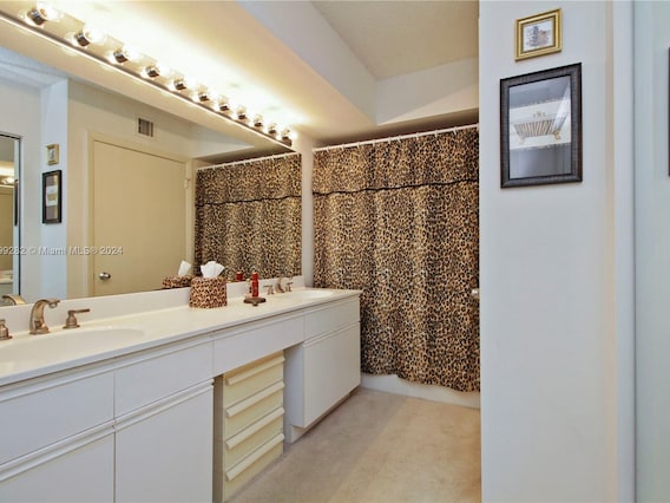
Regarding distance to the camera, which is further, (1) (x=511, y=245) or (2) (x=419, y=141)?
(2) (x=419, y=141)

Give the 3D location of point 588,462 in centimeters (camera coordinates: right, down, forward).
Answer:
(89, 74, 114)

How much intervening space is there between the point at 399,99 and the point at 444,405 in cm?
245

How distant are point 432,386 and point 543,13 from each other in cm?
245

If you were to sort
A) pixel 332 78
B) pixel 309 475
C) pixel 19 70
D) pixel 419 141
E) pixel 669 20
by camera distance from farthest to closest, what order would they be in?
1. pixel 419 141
2. pixel 332 78
3. pixel 309 475
4. pixel 19 70
5. pixel 669 20

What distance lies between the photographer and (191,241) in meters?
2.05

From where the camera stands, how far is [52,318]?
1397mm

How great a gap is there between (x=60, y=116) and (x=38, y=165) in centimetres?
24

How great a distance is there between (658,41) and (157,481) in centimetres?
224

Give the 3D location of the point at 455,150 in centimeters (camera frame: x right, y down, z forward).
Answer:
(91, -76, 247)

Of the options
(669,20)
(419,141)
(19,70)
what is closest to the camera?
(669,20)

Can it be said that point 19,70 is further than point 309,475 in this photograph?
No

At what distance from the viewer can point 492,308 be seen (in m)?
1.29

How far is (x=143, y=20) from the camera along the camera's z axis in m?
1.53

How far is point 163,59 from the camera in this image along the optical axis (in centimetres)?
184

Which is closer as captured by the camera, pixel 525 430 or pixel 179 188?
pixel 525 430

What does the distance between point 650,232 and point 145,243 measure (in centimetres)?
215

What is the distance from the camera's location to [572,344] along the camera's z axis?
116cm

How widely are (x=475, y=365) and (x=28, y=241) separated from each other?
2.65 meters

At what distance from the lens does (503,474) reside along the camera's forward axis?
1.27m

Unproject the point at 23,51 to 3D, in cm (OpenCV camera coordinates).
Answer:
(-124, -80, 138)

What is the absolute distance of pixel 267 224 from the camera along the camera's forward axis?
2637 mm

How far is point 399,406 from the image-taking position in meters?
2.55
